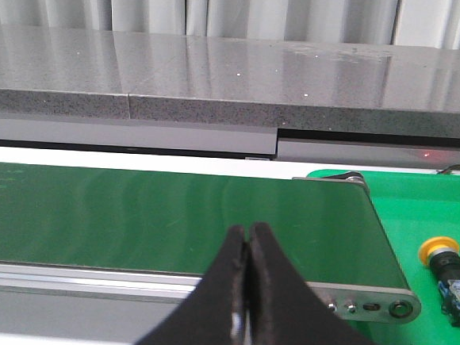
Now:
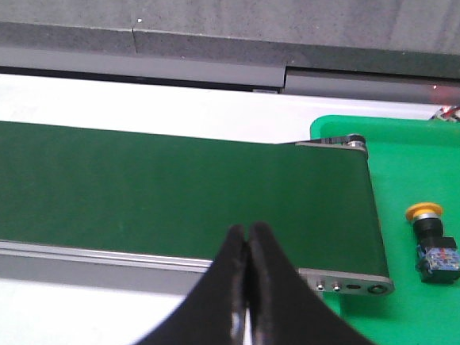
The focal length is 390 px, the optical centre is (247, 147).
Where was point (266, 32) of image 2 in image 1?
[257, 97]
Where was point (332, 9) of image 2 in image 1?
[318, 85]
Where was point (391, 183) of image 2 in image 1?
[398, 232]
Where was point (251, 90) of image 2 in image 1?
[244, 158]
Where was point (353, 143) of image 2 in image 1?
[351, 178]
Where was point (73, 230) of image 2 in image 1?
[39, 249]
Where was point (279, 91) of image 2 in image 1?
[271, 159]
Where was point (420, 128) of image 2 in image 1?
[419, 180]
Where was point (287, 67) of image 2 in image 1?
[279, 131]
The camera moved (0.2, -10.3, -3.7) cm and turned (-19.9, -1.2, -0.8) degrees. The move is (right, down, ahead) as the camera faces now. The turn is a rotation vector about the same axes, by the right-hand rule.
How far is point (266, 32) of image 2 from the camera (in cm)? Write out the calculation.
Match in image 1: (257, 97)
Lens distortion: small
Corrected for the turn = (257, 97) rotated by (19.9, 1.2, 0.8) degrees = (269, -53)
Disparity in y = -53 - 32 = -85 px
Pixels from centre = -53 - 147 = -200 px
Depth = (focal length * move down - pixels from centre * move ahead) / disparity = (390 * (-10.3) - (-200) * (-3.7)) / (-85) = (-4017 - 740) / (-85) = -4757 / (-85) = 56.0 cm
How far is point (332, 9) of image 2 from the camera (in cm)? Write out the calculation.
Match in image 1: (318, 85)
Lens distortion: small
Corrected for the turn = (318, 85) rotated by (19.9, 1.2, 0.8) degrees = (338, -68)
Disparity in y = -68 - 9 = -77 px
Pixels from centre = -68 - 147 = -215 px
Depth = (focal length * move down - pixels from centre * move ahead) / disparity = (390 * (-10.3) - (-215) * (-3.7)) / (-77) = (-4017 - 795.5) / (-77) = -4812.5 / (-77) = 62.5 cm
